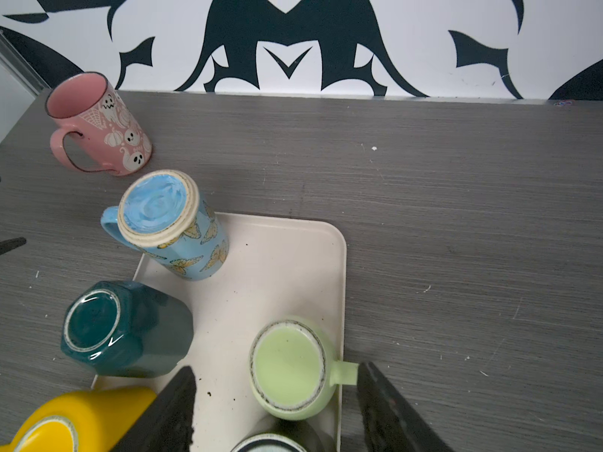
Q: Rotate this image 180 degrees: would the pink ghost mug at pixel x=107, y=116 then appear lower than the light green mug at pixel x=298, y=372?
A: yes
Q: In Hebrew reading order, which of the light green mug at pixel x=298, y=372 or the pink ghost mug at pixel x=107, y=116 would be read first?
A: the light green mug
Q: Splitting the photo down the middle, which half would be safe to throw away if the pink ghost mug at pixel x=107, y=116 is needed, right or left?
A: right
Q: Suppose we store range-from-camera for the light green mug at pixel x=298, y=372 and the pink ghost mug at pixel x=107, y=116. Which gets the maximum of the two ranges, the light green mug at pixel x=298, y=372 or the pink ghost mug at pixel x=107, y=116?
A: the pink ghost mug
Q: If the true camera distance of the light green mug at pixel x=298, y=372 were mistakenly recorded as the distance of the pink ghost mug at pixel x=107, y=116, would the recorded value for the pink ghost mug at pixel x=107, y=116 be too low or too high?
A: too low
